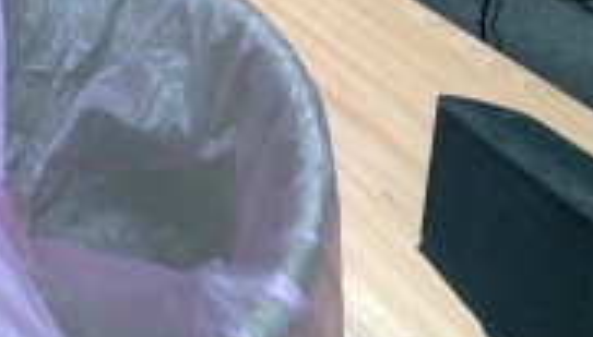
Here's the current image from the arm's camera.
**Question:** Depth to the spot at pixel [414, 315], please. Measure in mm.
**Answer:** 405

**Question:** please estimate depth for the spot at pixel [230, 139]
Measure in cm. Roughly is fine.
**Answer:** 23

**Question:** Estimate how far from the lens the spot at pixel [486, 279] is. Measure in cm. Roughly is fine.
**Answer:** 10

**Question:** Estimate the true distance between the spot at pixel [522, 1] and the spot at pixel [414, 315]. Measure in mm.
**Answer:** 1639

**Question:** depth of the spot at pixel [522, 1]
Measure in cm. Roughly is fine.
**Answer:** 189

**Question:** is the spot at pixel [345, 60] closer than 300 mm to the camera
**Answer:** no

